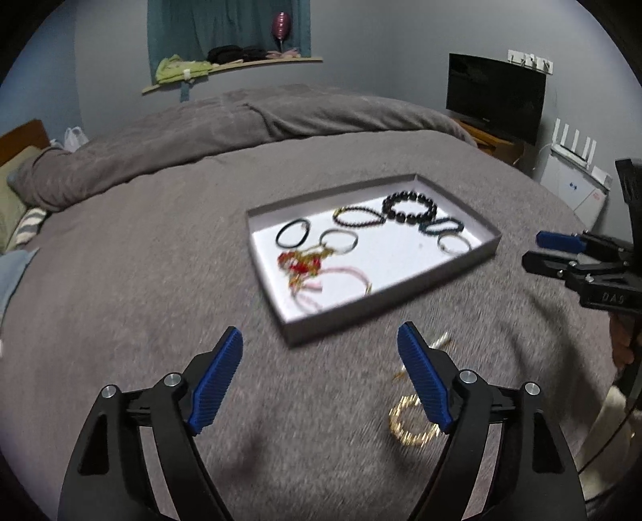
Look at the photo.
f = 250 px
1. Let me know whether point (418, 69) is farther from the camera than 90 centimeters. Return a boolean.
true
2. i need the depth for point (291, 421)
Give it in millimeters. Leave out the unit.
156
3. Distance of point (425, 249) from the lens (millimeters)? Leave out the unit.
291
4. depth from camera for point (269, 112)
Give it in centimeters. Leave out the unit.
62.3
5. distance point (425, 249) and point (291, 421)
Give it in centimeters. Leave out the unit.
24.5
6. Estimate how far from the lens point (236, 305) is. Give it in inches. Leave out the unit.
9.6
